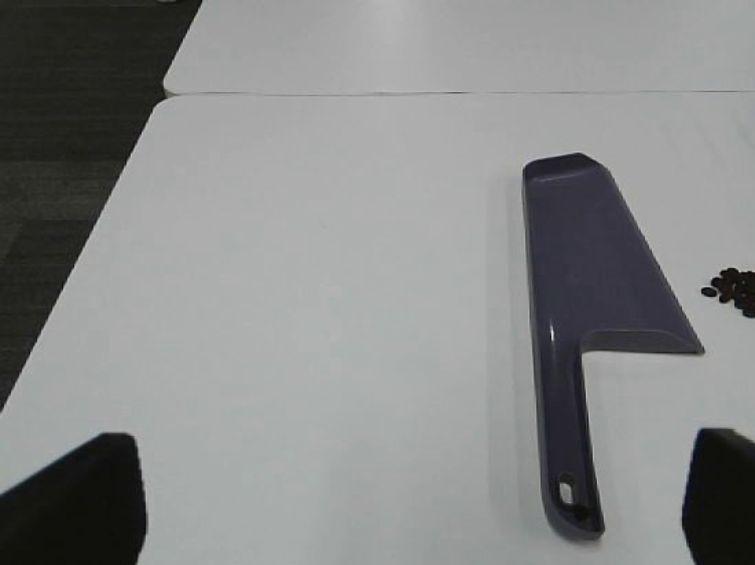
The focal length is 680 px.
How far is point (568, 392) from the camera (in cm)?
42.9
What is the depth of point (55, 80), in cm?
206.8
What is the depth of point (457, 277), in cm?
50.5
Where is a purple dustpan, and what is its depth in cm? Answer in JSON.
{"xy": [597, 260], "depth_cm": 50.6}
